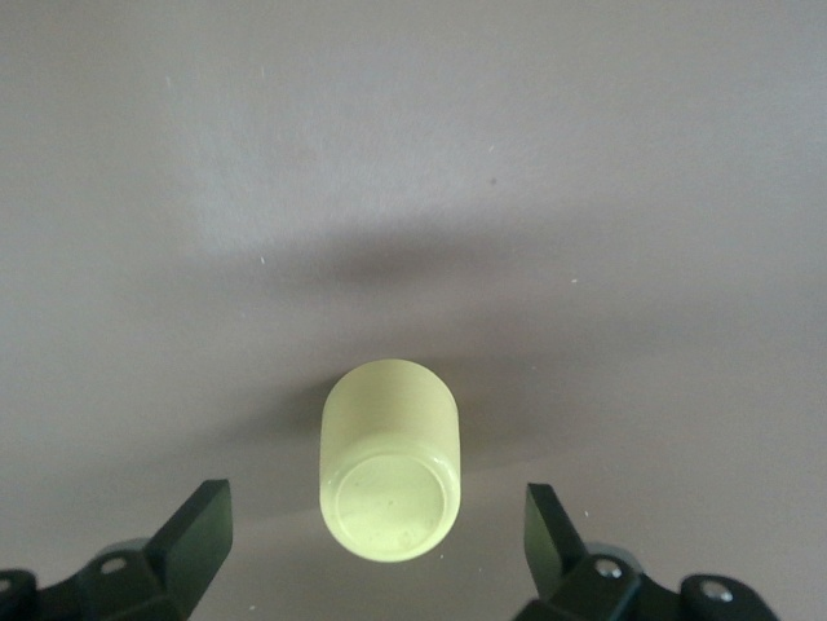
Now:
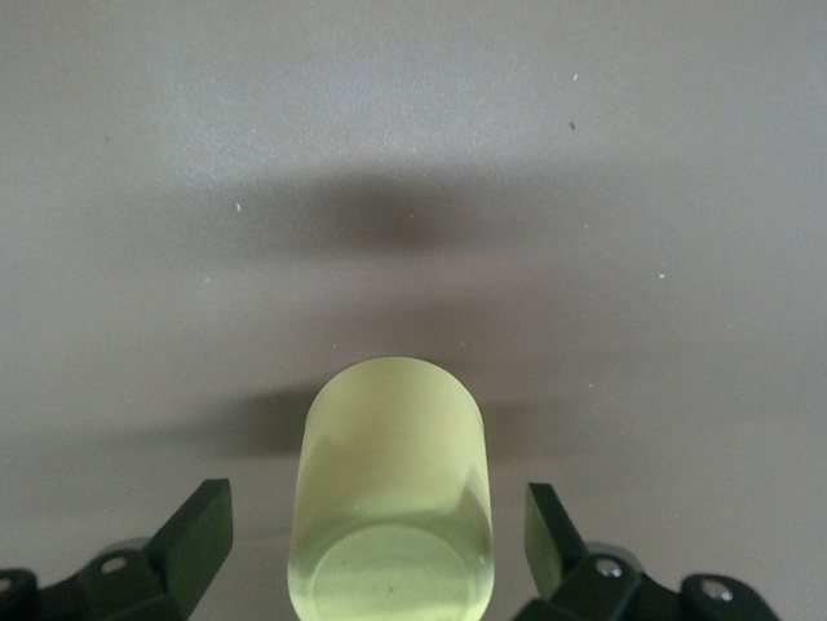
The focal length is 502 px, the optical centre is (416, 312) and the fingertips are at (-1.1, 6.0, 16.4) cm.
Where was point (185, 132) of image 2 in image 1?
[222, 211]
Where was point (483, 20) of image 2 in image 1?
[423, 116]
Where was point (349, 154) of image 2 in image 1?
[338, 216]
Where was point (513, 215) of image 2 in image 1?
[463, 249]
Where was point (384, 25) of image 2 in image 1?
[355, 126]
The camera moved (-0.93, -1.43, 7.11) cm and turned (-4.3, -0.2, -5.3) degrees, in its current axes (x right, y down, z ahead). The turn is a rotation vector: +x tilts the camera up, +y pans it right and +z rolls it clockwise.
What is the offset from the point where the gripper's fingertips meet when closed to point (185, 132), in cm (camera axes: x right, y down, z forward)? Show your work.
Same point in image 1: (222, 211)
Lens distortion: small
Without the rotation = (222, 211) rotated by (4.3, 0.2, 5.3) degrees = (232, 153)
Shift in x = 232 - 185 = 47 px
Pixels from centre = 232 - 416 = -184 px
Depth = (focal length × move right - pixels from centre × move ahead) / shift = (502 × (-0.93) - (-184) × 7.11) / 47 = (-466.86 - (-1308.24)) / 47 = 841.38 / 47 = 17.9 cm
Right of the camera = (x - centre x) × depth / focal length = (185 - 416) × 17.9 / 502 = -8.2 cm
Down from the camera = (y - centre y) × depth / focal length = (132 - 312) × 17.9 / 502 = -6.4 cm
From the fingertips = (right, down, depth) - fingertips = (-8.2, -6.4, 17.9) - (-1.1, 6.0, 16.4) = (-7.1, -12.4, 1.5) cm
Between the fingers? no
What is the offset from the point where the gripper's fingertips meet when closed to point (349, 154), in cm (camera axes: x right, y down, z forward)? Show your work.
Same point in image 1: (338, 216)
Lens distortion: small
Without the rotation = (338, 216) rotated by (4.3, 0.2, 5.3) degrees = (350, 170)
Shift in y = 170 - 154 = 16 px
Pixels from centre = 170 - 312 = -142 px
Depth = (focal length × move down - pixels from centre × move ahead) / shift = (502 × (-1.43) - (-142) × 7.11) / 16 = (-717.86 - (-1009.62)) / 16 = 291.76 / 16 = 18.2 cm
Right of the camera = (x - centre x) × depth / focal length = (349 - 416) × 18.2 / 502 = -2.4 cm
Down from the camera = (y - centre y) × depth / focal length = (154 - 312) × 18.2 / 502 = -5.7 cm
From the fingertips = (right, down, depth) - fingertips = (-2.4, -5.7, 18.2) - (-1.1, 6.0, 16.4) = (-1.3, -11.7, 1.8) cm
Between the fingers? no
